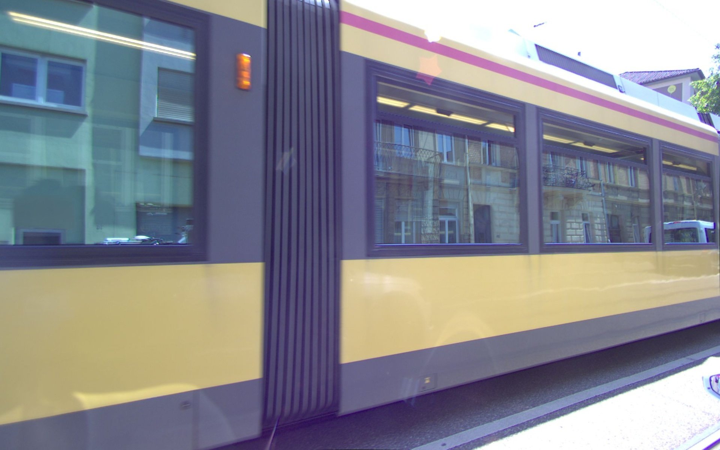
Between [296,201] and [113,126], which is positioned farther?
[296,201]

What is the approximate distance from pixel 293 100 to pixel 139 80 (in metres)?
0.79

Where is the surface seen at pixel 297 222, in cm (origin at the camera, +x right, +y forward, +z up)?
(-39, 219, 3)

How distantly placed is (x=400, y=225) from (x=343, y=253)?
46 cm

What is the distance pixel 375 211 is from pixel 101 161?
5.11 feet

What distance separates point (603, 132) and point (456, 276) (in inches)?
103

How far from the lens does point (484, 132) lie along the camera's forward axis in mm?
3020

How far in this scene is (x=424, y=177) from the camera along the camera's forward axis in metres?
2.67

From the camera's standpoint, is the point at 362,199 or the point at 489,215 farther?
the point at 489,215

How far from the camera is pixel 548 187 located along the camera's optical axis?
3.41 m

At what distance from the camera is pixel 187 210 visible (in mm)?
2002

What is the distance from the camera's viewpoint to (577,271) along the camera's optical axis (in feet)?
11.9

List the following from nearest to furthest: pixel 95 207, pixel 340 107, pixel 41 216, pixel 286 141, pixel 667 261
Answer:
1. pixel 95 207
2. pixel 286 141
3. pixel 340 107
4. pixel 41 216
5. pixel 667 261

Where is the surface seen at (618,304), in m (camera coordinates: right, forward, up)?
(2.78, 4.01, -0.80)

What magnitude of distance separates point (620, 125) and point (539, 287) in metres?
2.21

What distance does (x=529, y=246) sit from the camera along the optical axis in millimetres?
3323

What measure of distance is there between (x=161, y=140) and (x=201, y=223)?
46 centimetres

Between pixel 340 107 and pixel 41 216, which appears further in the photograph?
pixel 41 216

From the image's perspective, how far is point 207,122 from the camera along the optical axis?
409cm

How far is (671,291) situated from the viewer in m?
4.63

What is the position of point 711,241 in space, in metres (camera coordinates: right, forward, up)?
(5.00, 5.29, -0.19)

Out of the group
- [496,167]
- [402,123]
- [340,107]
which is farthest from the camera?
[496,167]

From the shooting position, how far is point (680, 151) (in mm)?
4866
